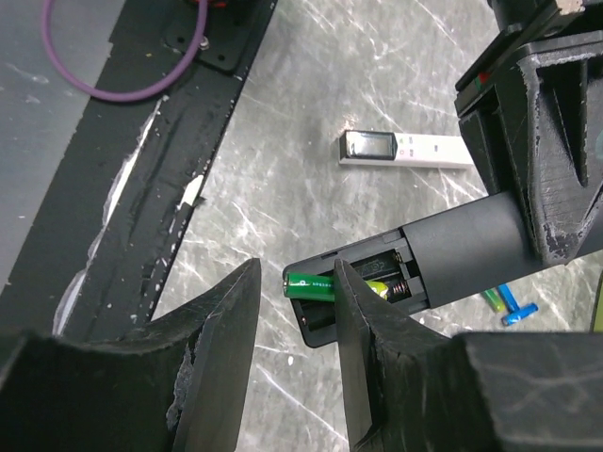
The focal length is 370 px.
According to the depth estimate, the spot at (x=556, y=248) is 15 cm from the camera.
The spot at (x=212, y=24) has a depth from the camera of 36 cm.
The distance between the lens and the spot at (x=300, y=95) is 38 cm.
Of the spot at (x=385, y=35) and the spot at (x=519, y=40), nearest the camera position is the spot at (x=519, y=40).
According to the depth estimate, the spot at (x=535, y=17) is 14 cm from the camera.
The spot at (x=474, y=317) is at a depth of 40 cm.
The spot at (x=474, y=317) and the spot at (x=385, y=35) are 32 cm apart.
